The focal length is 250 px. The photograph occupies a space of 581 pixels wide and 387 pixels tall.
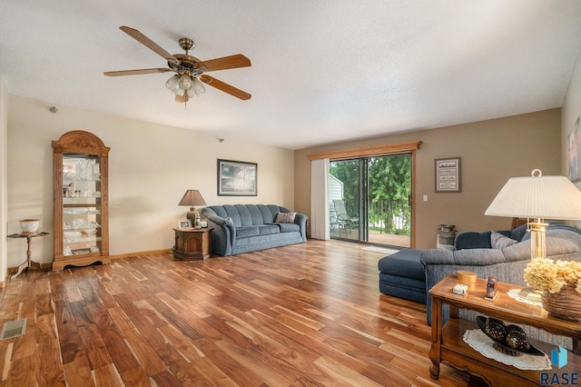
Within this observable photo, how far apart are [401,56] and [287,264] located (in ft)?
10.8

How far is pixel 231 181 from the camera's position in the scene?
20.4 feet

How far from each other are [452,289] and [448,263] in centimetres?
56

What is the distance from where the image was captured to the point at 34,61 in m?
2.67

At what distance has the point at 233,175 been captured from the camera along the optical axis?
20.5ft

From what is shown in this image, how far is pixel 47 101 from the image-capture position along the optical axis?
12.7 ft

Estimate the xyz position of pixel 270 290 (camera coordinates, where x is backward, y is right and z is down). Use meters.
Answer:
(-3.12, -0.25, 1.19)

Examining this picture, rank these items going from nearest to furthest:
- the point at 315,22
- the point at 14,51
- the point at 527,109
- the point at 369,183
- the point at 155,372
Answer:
1. the point at 155,372
2. the point at 315,22
3. the point at 14,51
4. the point at 527,109
5. the point at 369,183

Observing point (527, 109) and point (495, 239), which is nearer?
point (495, 239)

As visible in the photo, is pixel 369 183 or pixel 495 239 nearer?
pixel 495 239

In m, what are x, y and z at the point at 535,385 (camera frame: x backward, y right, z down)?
(-1.30, 1.26, 0.99)

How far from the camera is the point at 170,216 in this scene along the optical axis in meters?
5.22

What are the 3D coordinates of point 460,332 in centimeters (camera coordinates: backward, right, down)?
(-172, 115, 94)

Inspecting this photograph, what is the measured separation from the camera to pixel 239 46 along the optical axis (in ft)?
7.79

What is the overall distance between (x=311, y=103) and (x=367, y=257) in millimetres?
2953

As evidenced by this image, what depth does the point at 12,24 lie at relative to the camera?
210 centimetres

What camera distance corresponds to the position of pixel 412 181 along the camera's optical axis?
5.32 meters

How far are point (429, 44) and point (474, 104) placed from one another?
2.06 meters

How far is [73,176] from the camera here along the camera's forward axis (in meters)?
4.12

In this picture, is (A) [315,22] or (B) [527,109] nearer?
(A) [315,22]

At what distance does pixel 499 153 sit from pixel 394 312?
11.9 feet

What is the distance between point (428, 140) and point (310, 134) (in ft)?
7.92

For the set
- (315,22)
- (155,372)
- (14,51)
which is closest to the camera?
(155,372)
